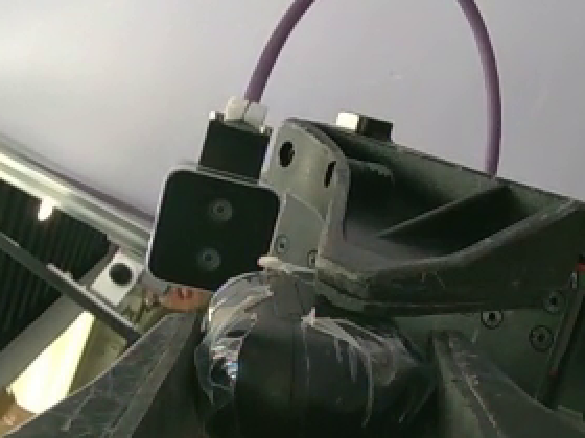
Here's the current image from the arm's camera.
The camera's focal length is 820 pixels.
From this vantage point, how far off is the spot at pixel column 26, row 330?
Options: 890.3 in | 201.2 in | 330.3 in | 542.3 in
201.2 in
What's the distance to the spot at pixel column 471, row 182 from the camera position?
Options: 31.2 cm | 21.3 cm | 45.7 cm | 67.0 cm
21.3 cm
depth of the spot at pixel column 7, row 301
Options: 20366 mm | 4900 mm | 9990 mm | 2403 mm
4900 mm
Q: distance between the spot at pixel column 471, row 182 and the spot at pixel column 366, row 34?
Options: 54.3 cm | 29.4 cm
54.3 cm
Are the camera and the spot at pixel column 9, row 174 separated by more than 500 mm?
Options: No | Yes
Yes
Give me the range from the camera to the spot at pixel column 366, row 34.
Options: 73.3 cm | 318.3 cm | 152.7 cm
73.3 cm
